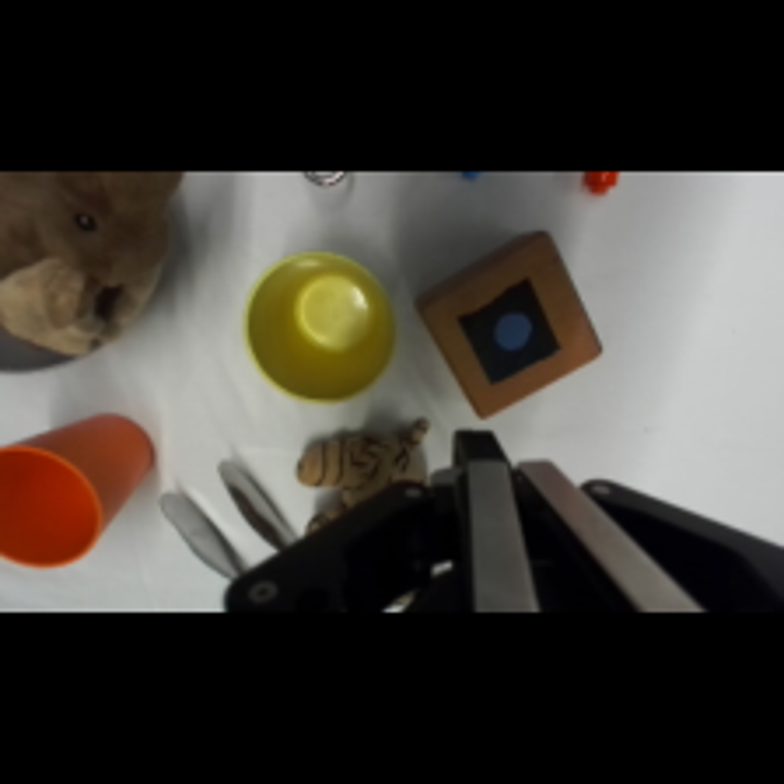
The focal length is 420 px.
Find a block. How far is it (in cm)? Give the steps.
Pixel: (516, 323)
Opposite edges: (446, 360), (571, 290)
Size in pixels = sqrt((571 - 446)^2 + (360 - 290)^2) = 143 px
Physical size ≈ 8.8 cm
Distance from the camera = focal length * physical size / size in pixels = 420 * 8.8 / 143 = 25.8 cm
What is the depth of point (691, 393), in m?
0.320
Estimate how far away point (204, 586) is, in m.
0.364
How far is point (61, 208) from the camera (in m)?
0.165
